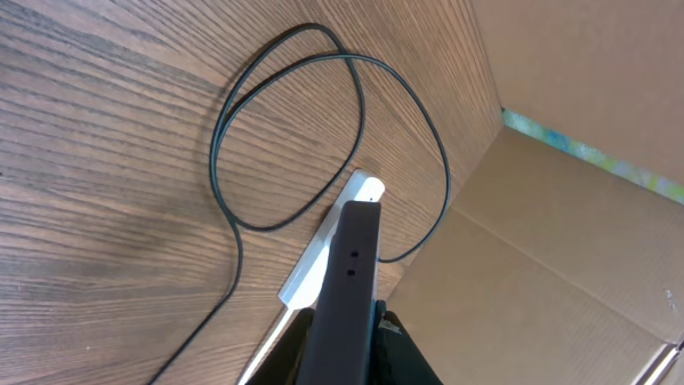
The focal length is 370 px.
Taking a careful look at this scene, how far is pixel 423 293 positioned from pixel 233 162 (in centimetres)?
59.4

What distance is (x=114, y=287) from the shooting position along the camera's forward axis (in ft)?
1.027

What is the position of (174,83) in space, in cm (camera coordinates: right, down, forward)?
(-11.9, -7.7, 26.3)

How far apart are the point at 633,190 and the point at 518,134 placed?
22.6 cm

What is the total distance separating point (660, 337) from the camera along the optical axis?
0.588 m

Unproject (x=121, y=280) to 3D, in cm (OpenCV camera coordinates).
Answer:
(-18.7, 7.5, 31.5)

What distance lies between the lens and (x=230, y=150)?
1.073ft

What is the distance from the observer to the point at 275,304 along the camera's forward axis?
1.672 feet

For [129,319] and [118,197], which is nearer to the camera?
[118,197]

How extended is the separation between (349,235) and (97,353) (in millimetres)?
354

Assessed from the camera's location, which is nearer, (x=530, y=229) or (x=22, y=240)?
(x=22, y=240)

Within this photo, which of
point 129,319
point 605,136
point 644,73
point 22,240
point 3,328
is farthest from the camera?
point 605,136

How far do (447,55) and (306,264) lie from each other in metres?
0.338

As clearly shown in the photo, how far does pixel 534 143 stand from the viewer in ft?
2.468

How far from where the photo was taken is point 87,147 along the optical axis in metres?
0.244

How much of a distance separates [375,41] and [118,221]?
29.3cm

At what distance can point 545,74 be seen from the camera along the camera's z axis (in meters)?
0.534

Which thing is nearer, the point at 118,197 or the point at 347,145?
the point at 118,197

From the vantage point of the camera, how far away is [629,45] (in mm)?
387

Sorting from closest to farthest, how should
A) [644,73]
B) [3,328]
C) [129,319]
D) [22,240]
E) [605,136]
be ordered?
[22,240] < [3,328] < [129,319] < [644,73] < [605,136]

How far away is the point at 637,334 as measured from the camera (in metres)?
0.604

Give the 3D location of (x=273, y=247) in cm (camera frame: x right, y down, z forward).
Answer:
(-8.1, 6.5, 44.3)

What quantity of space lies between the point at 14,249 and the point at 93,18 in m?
0.158
